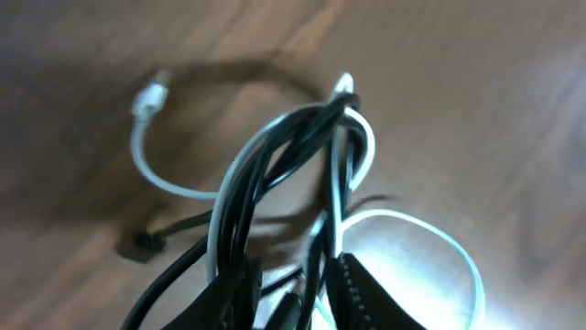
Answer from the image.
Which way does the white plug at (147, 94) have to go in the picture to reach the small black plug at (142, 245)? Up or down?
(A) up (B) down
(B)
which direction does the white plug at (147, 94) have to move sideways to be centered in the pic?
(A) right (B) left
(A)
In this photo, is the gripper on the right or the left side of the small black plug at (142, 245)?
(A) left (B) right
(B)
